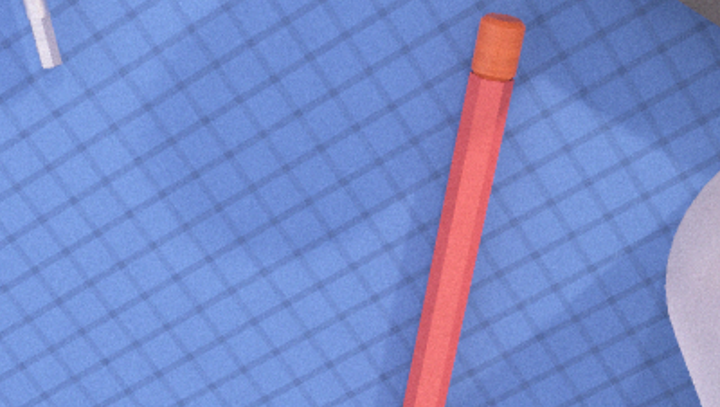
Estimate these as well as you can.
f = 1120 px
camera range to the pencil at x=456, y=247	23 centimeters
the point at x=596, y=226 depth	23 centimeters
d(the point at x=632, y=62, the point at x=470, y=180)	4 centimeters
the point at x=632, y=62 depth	22 centimeters
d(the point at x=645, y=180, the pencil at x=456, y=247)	4 centimeters
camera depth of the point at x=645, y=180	23 centimeters
